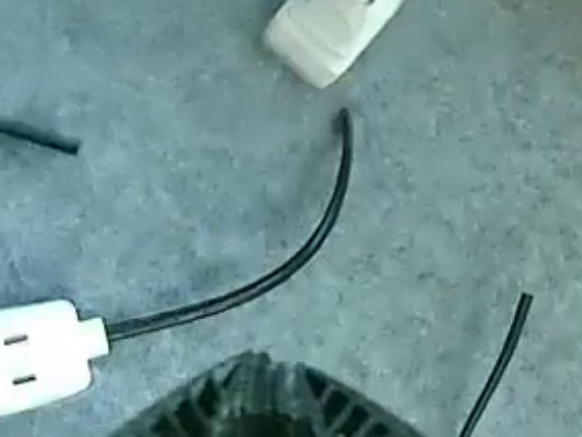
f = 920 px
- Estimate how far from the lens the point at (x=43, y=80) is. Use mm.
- approx. 303 mm
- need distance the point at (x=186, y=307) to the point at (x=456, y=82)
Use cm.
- approx. 12.8 cm
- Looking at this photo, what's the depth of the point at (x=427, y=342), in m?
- approx. 0.322 m
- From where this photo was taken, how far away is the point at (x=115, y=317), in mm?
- approx. 298 mm
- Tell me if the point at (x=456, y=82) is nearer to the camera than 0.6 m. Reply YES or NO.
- YES
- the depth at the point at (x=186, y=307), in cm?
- approx. 30.1 cm
